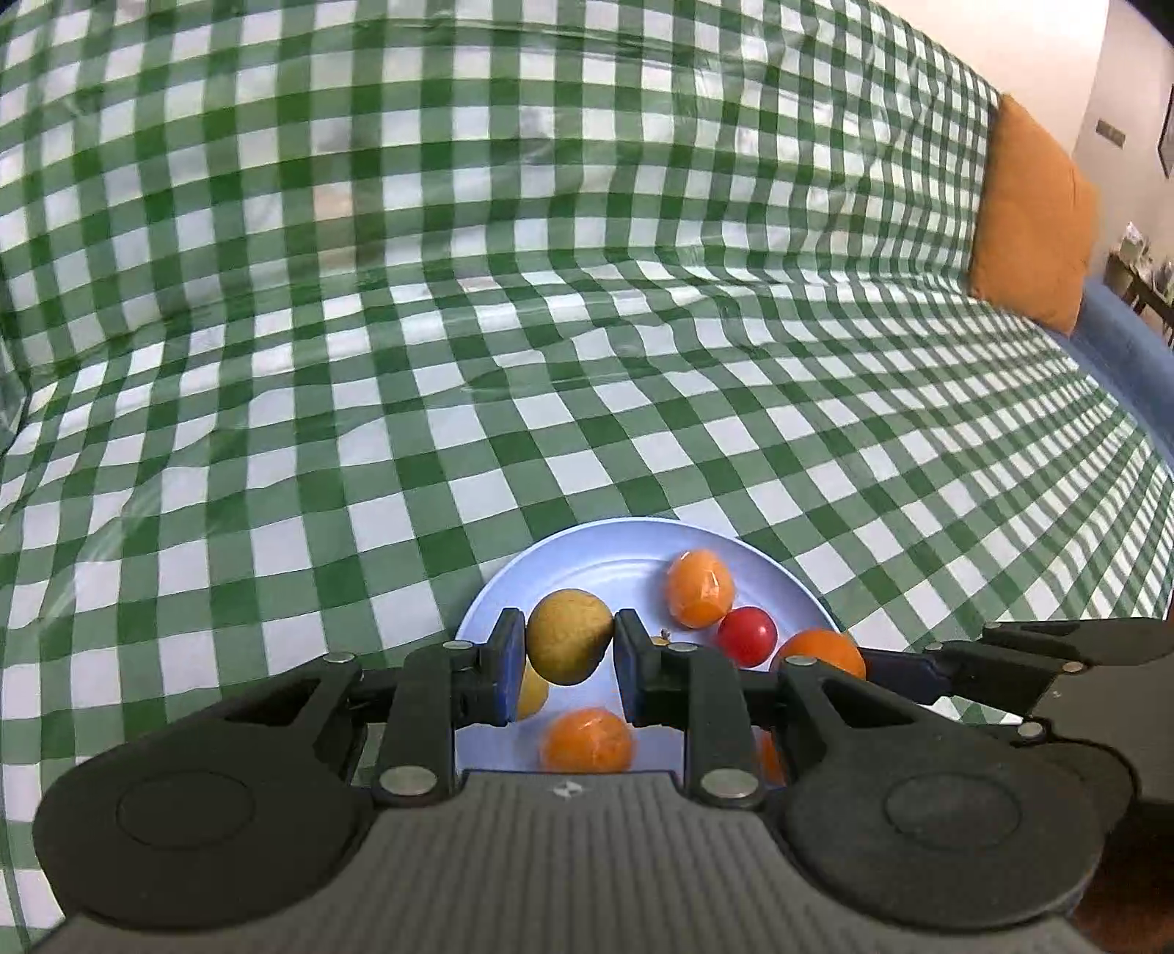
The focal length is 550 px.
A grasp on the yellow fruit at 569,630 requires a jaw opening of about 0.9in.
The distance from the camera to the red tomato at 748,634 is 9.9in.
